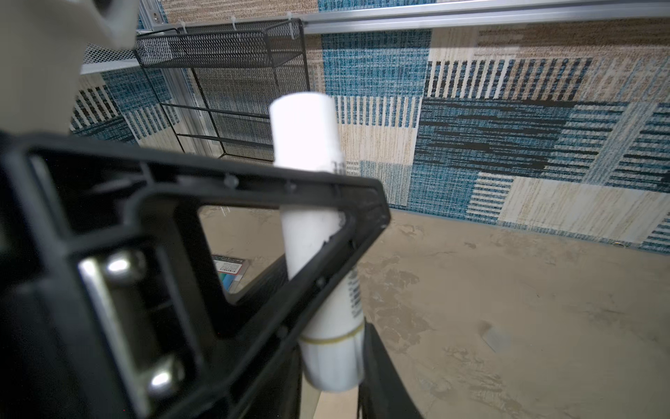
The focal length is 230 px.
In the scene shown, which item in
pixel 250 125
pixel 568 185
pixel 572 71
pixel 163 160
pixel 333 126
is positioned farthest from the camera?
pixel 250 125

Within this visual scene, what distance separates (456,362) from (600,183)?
444 millimetres

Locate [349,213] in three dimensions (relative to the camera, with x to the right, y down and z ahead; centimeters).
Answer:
(0.6, 0.2, 7.3)

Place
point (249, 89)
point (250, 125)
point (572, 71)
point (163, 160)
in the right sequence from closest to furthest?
point (163, 160), point (572, 71), point (249, 89), point (250, 125)

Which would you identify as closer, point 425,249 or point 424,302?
point 424,302

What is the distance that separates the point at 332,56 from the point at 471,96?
11.38 inches

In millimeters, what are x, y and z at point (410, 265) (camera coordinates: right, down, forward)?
(156, 110, 466)

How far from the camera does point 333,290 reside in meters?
0.066

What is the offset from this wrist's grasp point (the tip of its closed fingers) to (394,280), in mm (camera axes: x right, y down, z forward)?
(120, 80, 350)

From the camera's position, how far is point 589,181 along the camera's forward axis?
461mm

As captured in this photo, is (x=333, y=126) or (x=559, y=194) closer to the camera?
(x=333, y=126)

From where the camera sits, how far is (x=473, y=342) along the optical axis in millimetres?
353

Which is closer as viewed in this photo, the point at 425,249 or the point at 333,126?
the point at 333,126

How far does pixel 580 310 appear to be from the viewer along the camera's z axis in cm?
38.0

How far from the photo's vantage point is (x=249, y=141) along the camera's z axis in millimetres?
669

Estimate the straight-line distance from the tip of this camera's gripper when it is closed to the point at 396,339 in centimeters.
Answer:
32.0

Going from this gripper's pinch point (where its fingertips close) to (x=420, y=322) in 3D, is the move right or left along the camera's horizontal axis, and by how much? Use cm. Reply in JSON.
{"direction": "right", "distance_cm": 14.4}

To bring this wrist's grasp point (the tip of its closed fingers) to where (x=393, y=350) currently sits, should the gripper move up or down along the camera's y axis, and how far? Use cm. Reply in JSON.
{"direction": "down", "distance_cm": 15.0}

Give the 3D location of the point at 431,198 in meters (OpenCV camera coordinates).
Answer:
(0.251, -0.018, 0.593)

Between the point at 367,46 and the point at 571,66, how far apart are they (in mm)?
342

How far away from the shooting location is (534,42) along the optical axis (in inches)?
15.18

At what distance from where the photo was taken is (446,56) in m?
0.433

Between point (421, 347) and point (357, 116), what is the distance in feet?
1.464

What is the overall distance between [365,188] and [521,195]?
60.2 centimetres

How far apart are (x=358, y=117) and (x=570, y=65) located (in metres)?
0.367

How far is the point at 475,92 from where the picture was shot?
1.475ft

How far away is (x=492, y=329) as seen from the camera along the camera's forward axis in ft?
1.200
